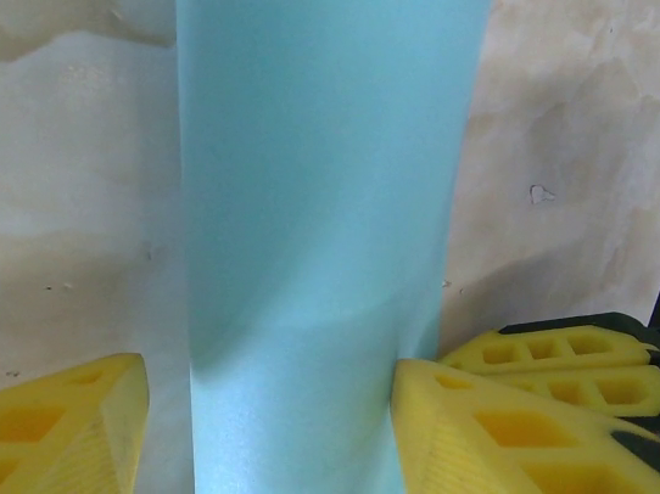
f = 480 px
[INFO] gripper-frame up/down to the turquoise paper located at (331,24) (mm): 62 up
[INFO] fingertips to the turquoise paper along approach axis (mm): 33
[INFO] the turquoise paper sideways distance from gripper (mm): 12 to the right
